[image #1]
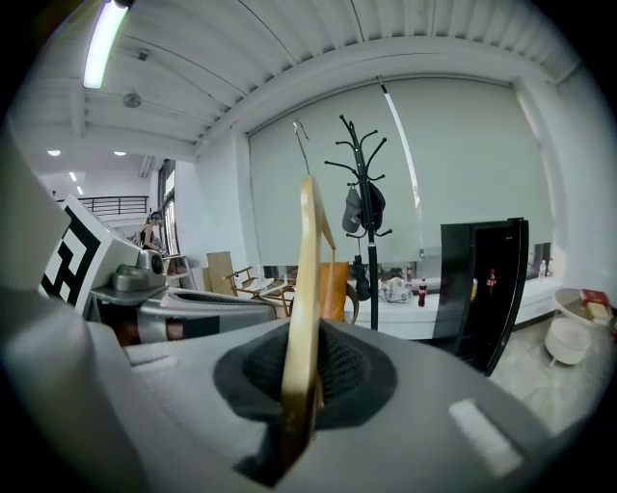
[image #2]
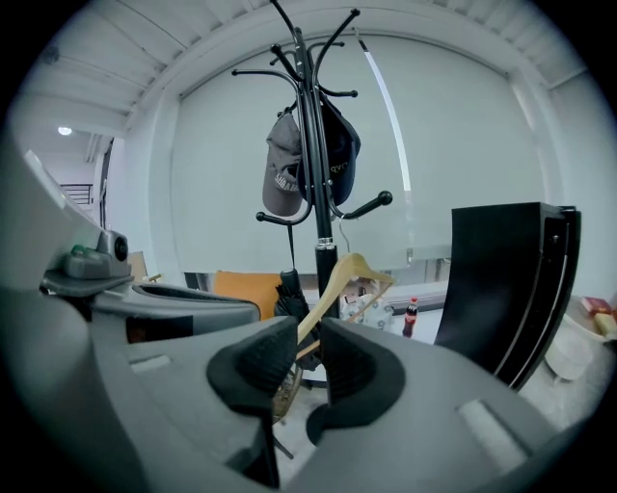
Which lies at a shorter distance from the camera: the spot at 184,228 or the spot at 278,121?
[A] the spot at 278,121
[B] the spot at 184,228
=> A
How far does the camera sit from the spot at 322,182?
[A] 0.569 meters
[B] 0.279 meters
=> B
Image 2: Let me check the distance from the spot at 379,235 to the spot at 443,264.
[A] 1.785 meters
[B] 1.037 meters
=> B
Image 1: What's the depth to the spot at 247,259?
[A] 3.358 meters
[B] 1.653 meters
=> B
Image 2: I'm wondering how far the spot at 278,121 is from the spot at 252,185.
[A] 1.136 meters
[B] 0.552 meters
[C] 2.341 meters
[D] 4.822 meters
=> B
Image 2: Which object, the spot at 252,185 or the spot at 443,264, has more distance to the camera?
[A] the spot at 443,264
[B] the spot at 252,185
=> A
